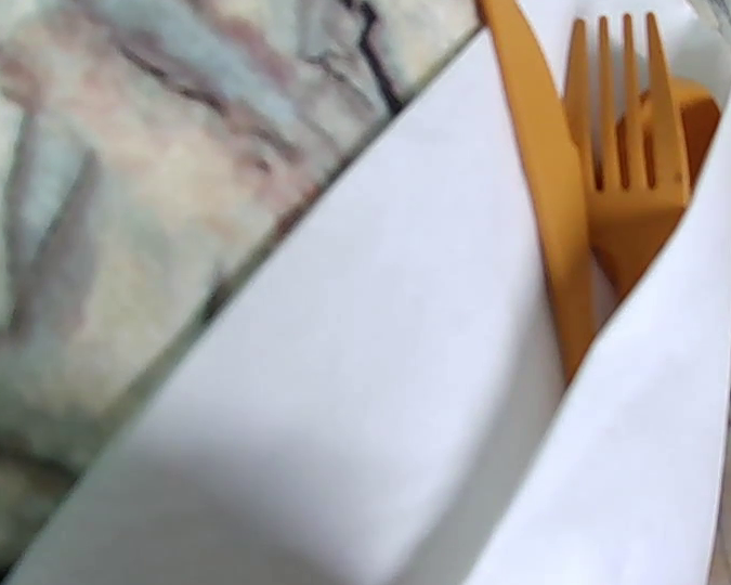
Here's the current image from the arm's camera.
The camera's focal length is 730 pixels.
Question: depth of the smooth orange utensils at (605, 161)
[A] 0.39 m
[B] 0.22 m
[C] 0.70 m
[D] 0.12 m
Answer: [D] 0.12 m

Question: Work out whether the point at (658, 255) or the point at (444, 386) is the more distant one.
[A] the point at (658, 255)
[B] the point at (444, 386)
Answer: [A] the point at (658, 255)

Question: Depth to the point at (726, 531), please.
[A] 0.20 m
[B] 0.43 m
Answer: [A] 0.20 m

